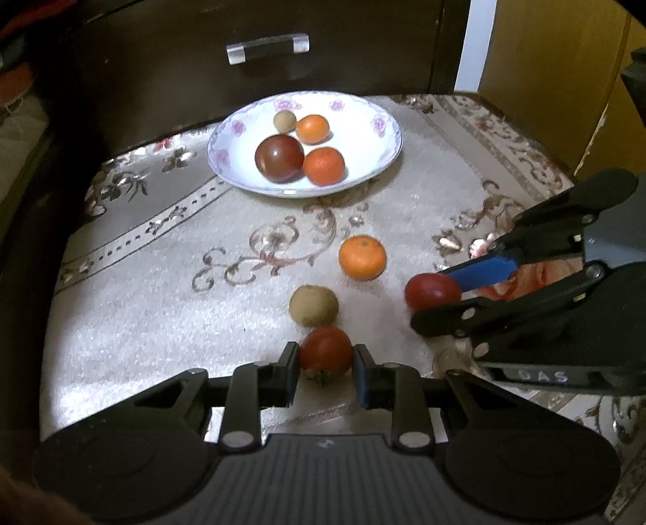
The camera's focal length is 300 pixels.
Input: How far off is pixel column 458, row 143 from whoever took this picture?
A) 18.8 cm
B) 29.2 cm
C) 45.3 cm
D) 70.4 cm
Output: B) 29.2 cm
Input: How far off is pixel column 393, row 345 from whoever took this picture?
A) 17.8 cm
B) 7.7 cm
C) 11.7 cm
Output: A) 17.8 cm
Input: How far off is pixel column 378, row 258 from whoever took this picture?
A) 19.1 cm
B) 12.2 cm
Output: A) 19.1 cm
Input: How far off is pixel column 396, row 45 from whoever took this picture?
A) 49.2 cm
B) 16.5 cm
C) 28.5 cm
D) 9.6 cm
Output: C) 28.5 cm
